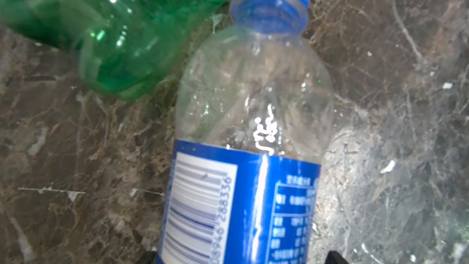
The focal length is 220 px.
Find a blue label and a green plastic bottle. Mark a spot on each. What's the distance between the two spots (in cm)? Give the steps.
Blue label: at (241, 206), depth: about 6.1 cm
Green plastic bottle: at (116, 5), depth: about 6.9 cm
Gap in the image plane: about 7.0 cm
Depth gap = 6.9 - 6.1 = 0.8 cm
Distance = sqrt(gap in the image plane^2 + depth gap^2) = sqrt(7.0^2 + 0.8^2) = 7.0 cm
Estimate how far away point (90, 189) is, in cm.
11.5
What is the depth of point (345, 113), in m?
0.123
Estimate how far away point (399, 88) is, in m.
0.124
